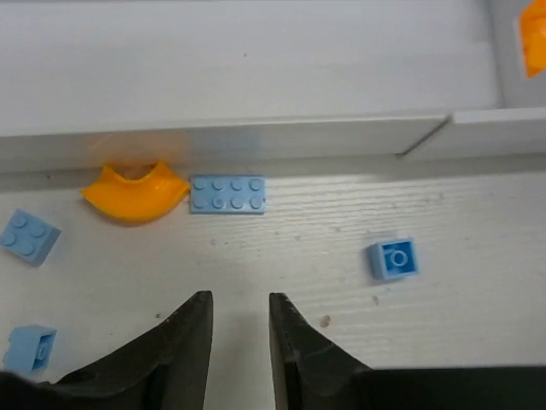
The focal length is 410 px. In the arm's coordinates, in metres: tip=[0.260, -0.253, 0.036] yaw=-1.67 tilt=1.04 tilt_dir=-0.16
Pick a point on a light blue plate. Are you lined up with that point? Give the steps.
Light blue plate: pixel (228, 194)
Going straight down, the gripper lands at: (241, 303)
Offset right in the picture ~ -0.006 m
Offset up in the picture ~ 0.046 m
Picture right, in the arm's axes = (cos(yaw), sin(yaw)) = (cos(-1.67), sin(-1.67)) = (-0.099, -0.995)
Picture up, in the arm's axes = (-sin(yaw), cos(yaw)) = (0.995, -0.099)
Move = offset right * picture right + offset up * picture up = -0.006 * (-0.099, -0.995) + 0.046 * (0.995, -0.099) = (0.046, 0.001) m
New position = tip + move = (0.260, -0.253) + (0.046, 0.001) = (0.306, -0.252) m
Distance to move = sqrt(0.046**2 + 0.001**2) = 0.046 m
Lined up (within 0.02 m)? 0.046 >= 0.02, so no
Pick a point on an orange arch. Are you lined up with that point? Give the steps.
Orange arch: pixel (136, 192)
Going straight down, the gripper lands at: (241, 303)
Offset right in the picture ~ -0.043 m
Offset up in the picture ~ 0.044 m
Picture right, in the arm's axes = (cos(yaw), sin(yaw)) = (cos(-1.67), sin(-1.67)) = (-0.099, -0.995)
Picture up, in the arm's axes = (-sin(yaw), cos(yaw)) = (0.995, -0.099)
Move = offset right * picture right + offset up * picture up = -0.043 * (-0.099, -0.995) + 0.044 * (0.995, -0.099) = (0.048, 0.038) m
New position = tip + move = (0.260, -0.253) + (0.048, 0.038) = (0.308, -0.215) m
Distance to move = sqrt(0.048**2 + 0.038**2) = 0.061 m
Lined up (within 0.02 m)? 0.061 >= 0.02, so no
